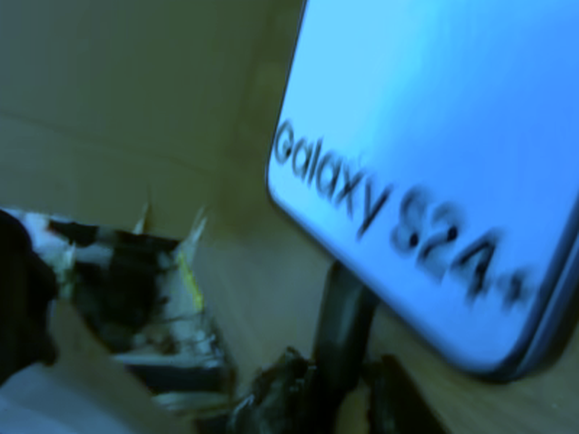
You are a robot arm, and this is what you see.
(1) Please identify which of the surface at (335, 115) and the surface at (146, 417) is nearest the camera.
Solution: the surface at (335, 115)
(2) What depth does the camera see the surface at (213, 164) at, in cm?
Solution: 93.4 centimeters
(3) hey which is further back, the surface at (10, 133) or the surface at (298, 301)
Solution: the surface at (10, 133)
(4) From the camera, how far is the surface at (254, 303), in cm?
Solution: 69.3 centimeters
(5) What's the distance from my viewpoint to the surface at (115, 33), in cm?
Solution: 79.6 centimeters
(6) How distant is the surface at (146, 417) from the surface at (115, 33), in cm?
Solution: 66.0 centimeters
